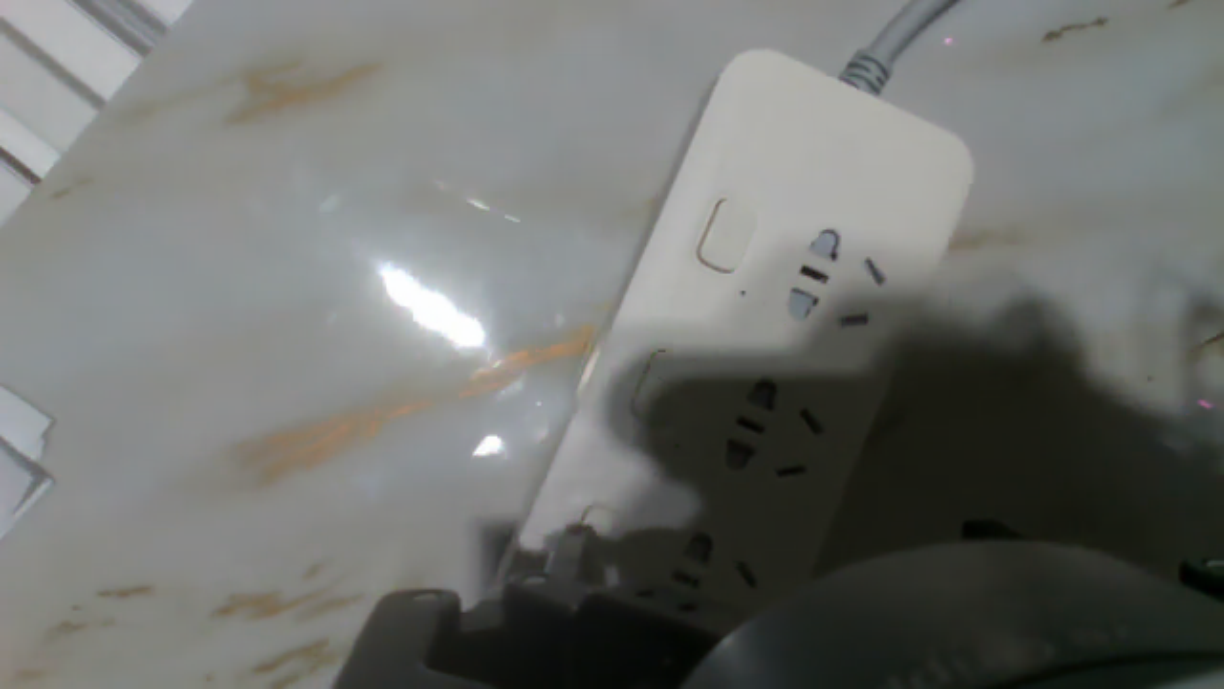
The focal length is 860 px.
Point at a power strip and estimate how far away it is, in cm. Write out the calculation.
Location: (737, 376)
Opposite edges: (628, 292), (880, 397)
Size in pixels = sqrt((880 - 628)^2 + (397 - 292)^2) = 273 px
Real size ≈ 7.1 cm
Distance = focal length * real size / size in pixels = 860 * 7.1 / 273 = 22.4 cm
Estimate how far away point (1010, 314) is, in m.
0.258
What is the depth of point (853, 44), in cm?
25.3
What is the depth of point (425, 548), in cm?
23.9
